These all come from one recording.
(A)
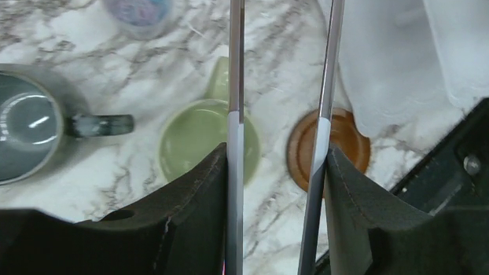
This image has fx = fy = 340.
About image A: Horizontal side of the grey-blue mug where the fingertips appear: right
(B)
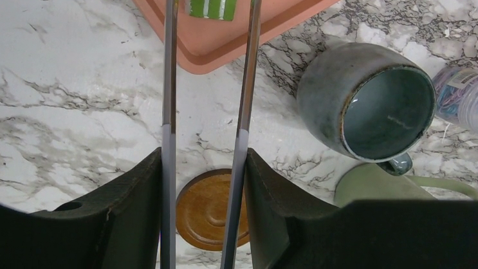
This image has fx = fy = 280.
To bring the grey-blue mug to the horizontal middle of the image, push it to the left.
